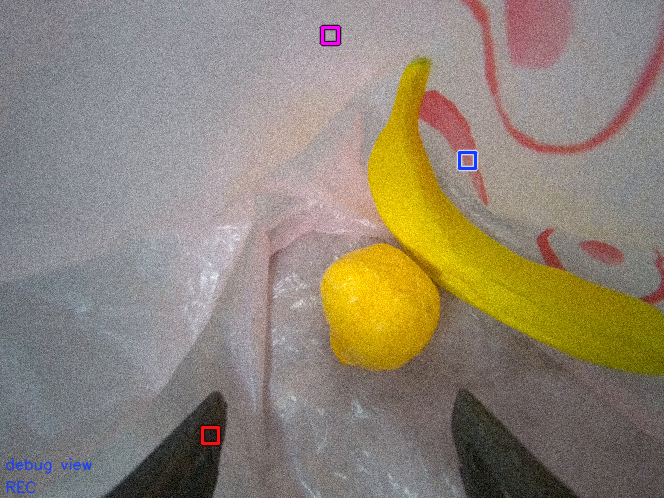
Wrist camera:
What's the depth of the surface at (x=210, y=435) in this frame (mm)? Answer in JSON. {"value_mm": 84}
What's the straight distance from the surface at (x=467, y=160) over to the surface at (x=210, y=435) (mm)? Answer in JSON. {"value_mm": 185}
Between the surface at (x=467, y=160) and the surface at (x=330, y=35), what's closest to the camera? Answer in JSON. {"value": "surface at (x=467, y=160)"}
